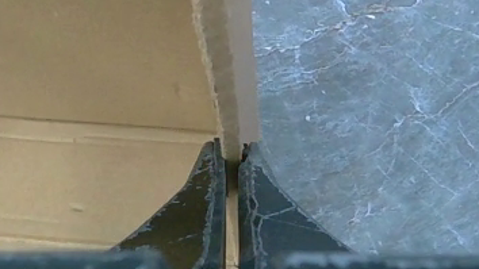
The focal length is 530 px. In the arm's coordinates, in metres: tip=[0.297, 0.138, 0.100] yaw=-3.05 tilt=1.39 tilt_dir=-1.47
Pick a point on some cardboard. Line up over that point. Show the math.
Cardboard: pixel (31, 27)
Spot straight below the gripper: (234, 155)
Error right in the picture ≈ -0.074 m
Error up in the picture ≈ 0.056 m
Picture right, in the arm's axes = (cos(yaw), sin(yaw)) = (cos(-3.05), sin(-3.05)) = (-0.996, -0.091)
Picture up, in the arm's axes = (-sin(yaw), cos(yaw)) = (0.091, -0.996)
Move = error right × picture right + error up × picture up = -0.074 × (-0.996, -0.091) + 0.056 × (0.091, -0.996) = (0.079, -0.049) m
Goal = tip + move = (0.297, 0.138) + (0.079, -0.049) = (0.376, 0.089) m
Length of the move = √(0.079² + (-0.049)²) = 0.093 m
Already lined up (within 0.02 m)? 0.093 ≥ 0.02, so no
